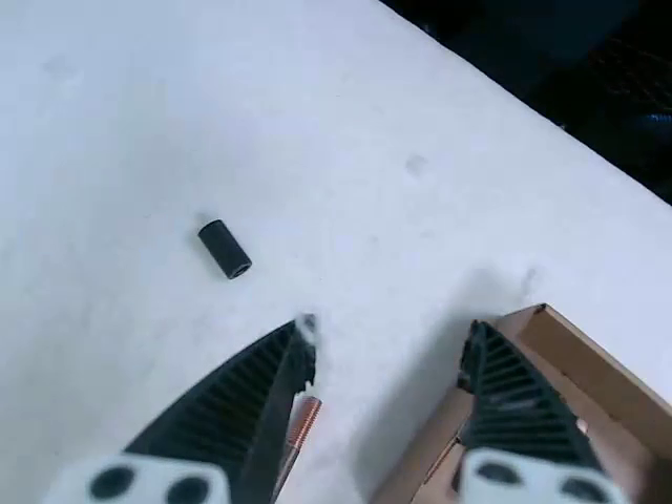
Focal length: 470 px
Query: Distance of the box located at x=571, y=383 from the lens?
Result: 11.0 in
Query: How far is the bolt located at x=302, y=421 from where the picture was taken?
Result: 10.2 in
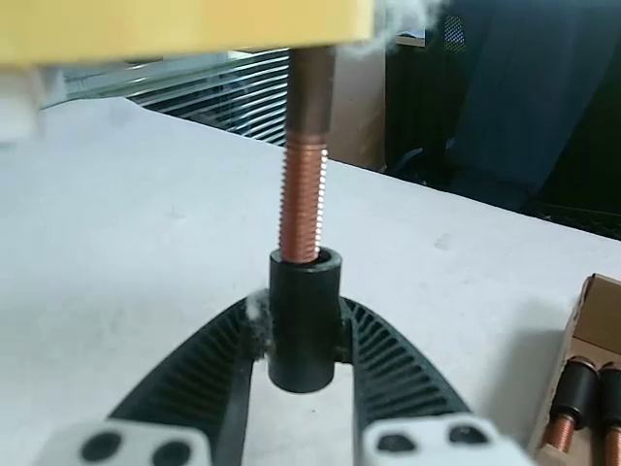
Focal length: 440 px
Query: Distance of the black sleeve located at x=304, y=316 from the lens?
Result: 4.6 in
Query: How far is the spot at x=466, y=105 from where the picture was taken?
Result: 17.7 in
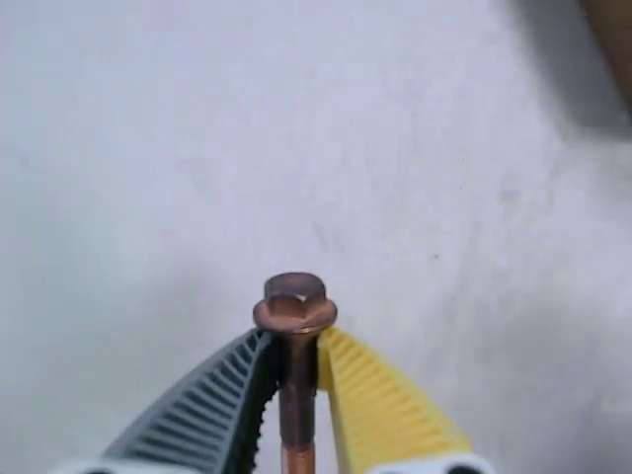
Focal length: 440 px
Query: Distance of the spot at x=368, y=415 from the lens?
Result: 3.5 in
Query: How far is the copper bolt located at x=294, y=327 from where the picture was taken?
Result: 4.4 in
